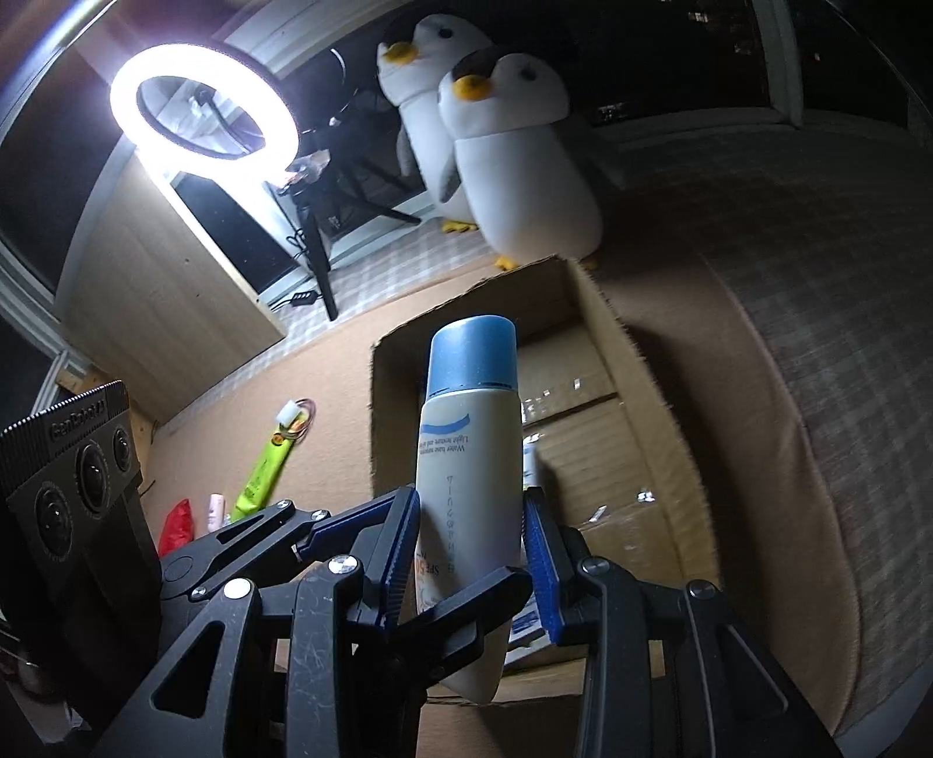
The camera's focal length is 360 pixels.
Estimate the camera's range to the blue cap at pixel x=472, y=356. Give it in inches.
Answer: Its depth is about 4.6 inches.
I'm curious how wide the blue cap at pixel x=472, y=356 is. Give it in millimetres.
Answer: Maybe 31 millimetres.
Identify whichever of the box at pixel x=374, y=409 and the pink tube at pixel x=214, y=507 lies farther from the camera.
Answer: The pink tube is more distant.
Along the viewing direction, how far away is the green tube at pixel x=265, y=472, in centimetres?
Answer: Roughly 35.7 centimetres.
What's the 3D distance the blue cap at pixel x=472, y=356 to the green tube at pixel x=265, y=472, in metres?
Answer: I get 0.346 metres.
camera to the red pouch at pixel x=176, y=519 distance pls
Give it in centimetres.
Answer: It's about 37.0 centimetres away.
